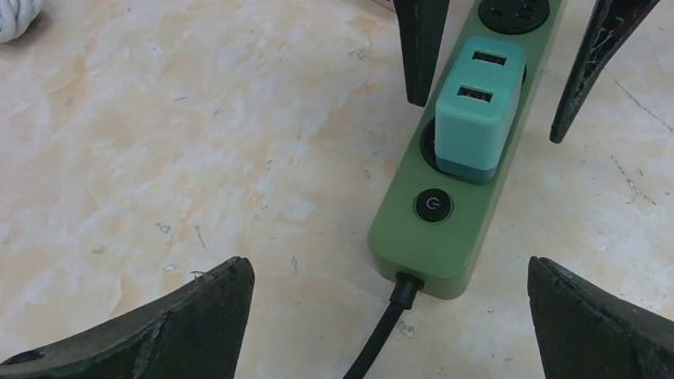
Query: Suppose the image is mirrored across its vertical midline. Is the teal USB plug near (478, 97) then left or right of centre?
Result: Left.
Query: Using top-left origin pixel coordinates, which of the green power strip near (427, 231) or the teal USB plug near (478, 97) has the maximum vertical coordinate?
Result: The green power strip.
